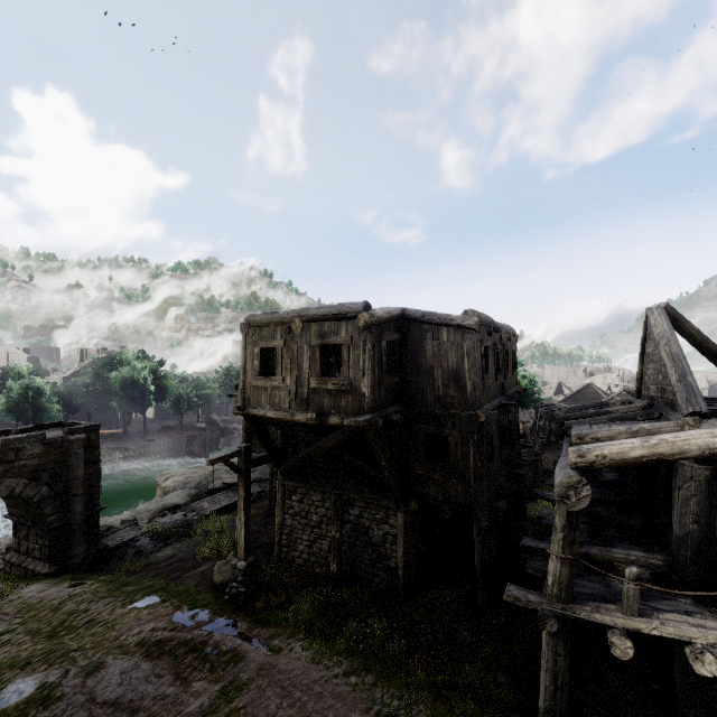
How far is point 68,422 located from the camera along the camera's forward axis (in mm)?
16344

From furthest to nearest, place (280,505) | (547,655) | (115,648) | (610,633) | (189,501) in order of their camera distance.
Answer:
(189,501) → (280,505) → (115,648) → (547,655) → (610,633)

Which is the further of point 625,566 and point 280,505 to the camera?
point 280,505

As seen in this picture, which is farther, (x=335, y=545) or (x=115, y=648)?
(x=335, y=545)

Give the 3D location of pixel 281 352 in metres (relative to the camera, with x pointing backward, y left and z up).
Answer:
(-10.85, 2.32, 0.19)

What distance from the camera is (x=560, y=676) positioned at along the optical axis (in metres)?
6.17

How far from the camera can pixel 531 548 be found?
28.1 ft

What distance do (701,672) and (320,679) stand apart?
22.2ft

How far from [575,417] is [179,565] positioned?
15.8 meters

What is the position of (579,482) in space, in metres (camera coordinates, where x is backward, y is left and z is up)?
(-6.09, -3.76, -2.10)

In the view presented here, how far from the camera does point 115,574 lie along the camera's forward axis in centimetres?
1415

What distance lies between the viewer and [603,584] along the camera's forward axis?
7.11 m

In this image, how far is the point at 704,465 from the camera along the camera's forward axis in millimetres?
7043

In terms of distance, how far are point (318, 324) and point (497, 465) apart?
25.5 ft

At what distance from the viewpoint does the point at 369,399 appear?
9.28m

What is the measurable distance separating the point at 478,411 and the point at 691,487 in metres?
4.46

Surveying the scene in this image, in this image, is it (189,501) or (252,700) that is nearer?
(252,700)

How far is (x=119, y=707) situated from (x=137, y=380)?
51708 millimetres

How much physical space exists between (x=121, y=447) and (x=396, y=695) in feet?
167

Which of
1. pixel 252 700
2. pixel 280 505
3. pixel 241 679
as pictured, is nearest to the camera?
pixel 252 700

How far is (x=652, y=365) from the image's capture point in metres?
11.3

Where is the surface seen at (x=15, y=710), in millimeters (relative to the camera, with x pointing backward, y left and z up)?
(-7566, 7247, -7436)

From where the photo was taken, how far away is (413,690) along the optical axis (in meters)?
7.62
